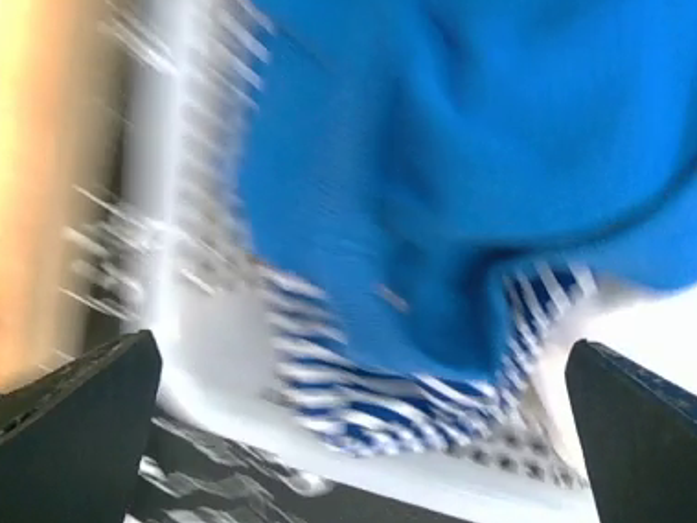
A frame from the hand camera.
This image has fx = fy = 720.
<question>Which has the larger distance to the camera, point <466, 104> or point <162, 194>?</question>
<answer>Point <162, 194></answer>
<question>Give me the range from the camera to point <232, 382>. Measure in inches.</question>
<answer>11 inches</answer>
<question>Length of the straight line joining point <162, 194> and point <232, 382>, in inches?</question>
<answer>3 inches</answer>
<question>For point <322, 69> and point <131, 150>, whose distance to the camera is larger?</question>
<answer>Point <131, 150></answer>
